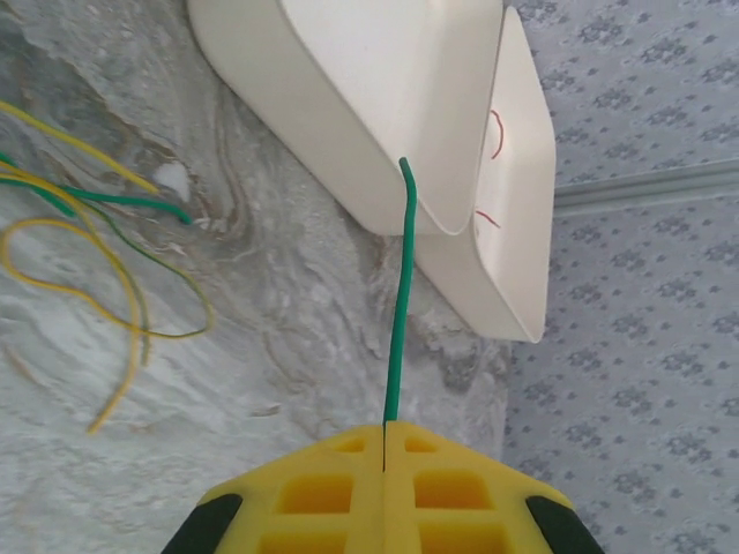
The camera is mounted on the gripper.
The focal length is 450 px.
> What's the camera's distance to the table at (290, 347)?
~0.30 m
> please estimate depth for point (428, 173)
~0.42 m
> How much distance separates the camera from point (270, 339)?
~0.29 m
> Quick one: depth of point (714, 441)?
~0.58 m
> Would you say point (260, 331) is behind point (410, 107), depth-wise, from the camera's view? Write 1 for yes and 0 for no.
0
> Does point (682, 211) lie beyond 0.3 m of the camera? Write 1 for yes and 0 for no.
1
